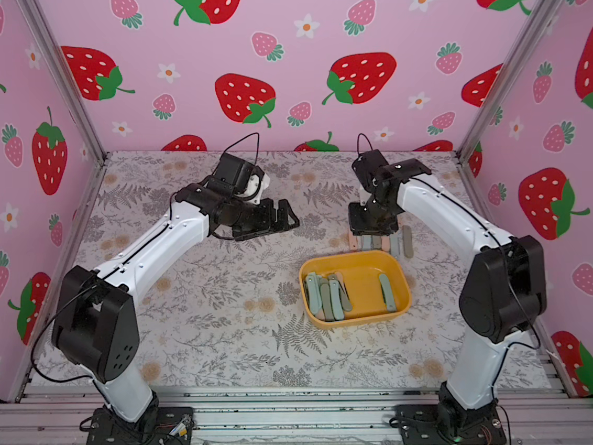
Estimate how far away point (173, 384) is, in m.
0.810
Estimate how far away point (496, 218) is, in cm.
111.8
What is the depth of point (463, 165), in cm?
127.2
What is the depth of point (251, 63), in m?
1.032
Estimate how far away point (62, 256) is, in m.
1.057
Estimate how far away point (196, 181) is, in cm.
116.8
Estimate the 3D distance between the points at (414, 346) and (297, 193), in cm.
50.1
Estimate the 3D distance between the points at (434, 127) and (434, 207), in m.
0.711
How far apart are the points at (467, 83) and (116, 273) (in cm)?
105.3
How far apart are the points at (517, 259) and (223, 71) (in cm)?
81.4
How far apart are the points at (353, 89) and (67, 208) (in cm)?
90.2
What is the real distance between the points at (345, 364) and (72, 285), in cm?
61.2
